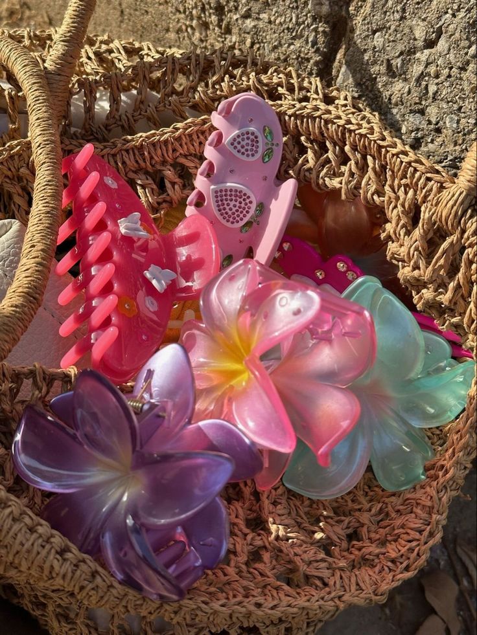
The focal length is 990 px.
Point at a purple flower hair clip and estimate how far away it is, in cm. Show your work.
Position in the image: (137, 474)
Edges: (67, 393), (214, 566)
Size in pixels = √((214 − 67)² + (566 − 393)²) = 227 px
Actual size ≈ 8.0 cm
Distance from the camera = focal length × actual size ÷ size in pixels = 990 × 8.0 ÷ 227 = 34.9 cm
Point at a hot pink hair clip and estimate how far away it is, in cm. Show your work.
Position in the image: (126, 268)
Edges: (89, 144), (137, 369)
Size in pixels = √((137 − 89)² + (369 − 144)²) = 230 px
Actual size ≈ 9.7 cm
Distance from the camera = focal length × actual size ÷ size in pixels = 990 × 9.7 ÷ 230 = 41.8 cm
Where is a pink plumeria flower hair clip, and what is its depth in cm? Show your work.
Position in the image: (278, 362)
Edges: (223, 271), (328, 459)
Size in pixels = √((328 − 223)² + (459 − 271)²) = 215 px
Actual size ≈ 8.0 cm
Distance from the camera = focal length × actual size ÷ size in pixels = 990 × 8.0 ÷ 215 = 36.8 cm
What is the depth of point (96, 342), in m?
0.397
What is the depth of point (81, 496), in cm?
35.1
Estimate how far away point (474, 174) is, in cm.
38.0
